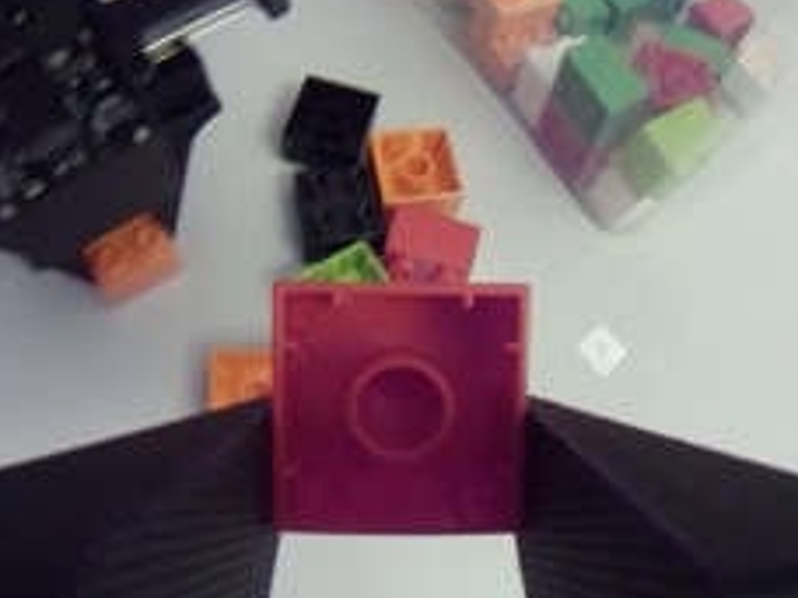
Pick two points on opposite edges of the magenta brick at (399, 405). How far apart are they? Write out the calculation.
Real size: about 3.2 cm
Edge pixels: (399, 285), (399, 533)
Apparent size = 533 - 285 = 248 px
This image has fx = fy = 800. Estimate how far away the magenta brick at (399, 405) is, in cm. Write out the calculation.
Distance from the camera = focal length * real size / apparent size = 800 * 3.2 / 248 = 10.3 cm
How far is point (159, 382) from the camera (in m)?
0.277
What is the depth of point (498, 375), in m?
0.099
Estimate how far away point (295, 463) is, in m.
0.096
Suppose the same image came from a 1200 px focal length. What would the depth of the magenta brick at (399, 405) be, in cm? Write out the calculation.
Distance from the camera = focal length * real size / apparent size = 1200 * 3.2 / 248 = 15.5 cm
